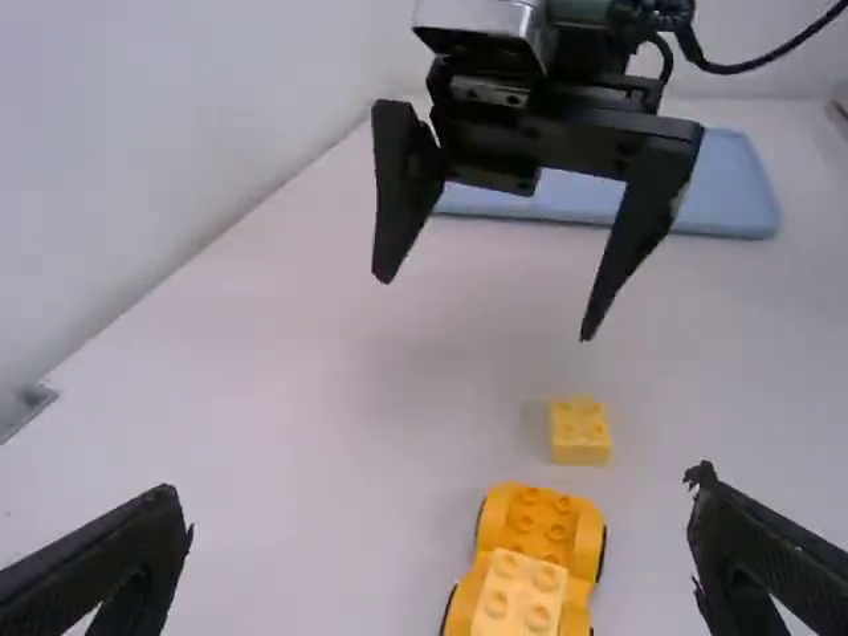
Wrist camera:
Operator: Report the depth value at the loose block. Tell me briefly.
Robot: The range from the camera to the loose block is 0.295 metres.
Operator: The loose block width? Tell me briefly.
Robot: The estimated width of the loose block is 0.033 metres.
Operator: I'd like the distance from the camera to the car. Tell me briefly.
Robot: Seen from the camera, the car lies at a depth of 0.248 metres.
